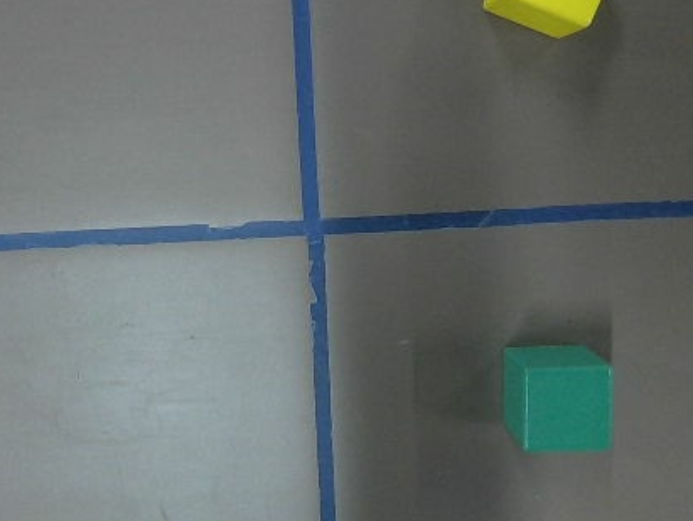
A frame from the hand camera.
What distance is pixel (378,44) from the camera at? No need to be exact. Somewhere near 18 in.
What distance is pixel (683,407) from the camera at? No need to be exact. Somewhere near 20 in.
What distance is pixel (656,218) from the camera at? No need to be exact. Somewhere near 19 in.
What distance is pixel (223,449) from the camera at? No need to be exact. Somewhere near 20 in.
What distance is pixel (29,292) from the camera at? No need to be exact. Somewhere near 19 in.
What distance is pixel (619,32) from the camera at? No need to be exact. Somewhere near 18 in.
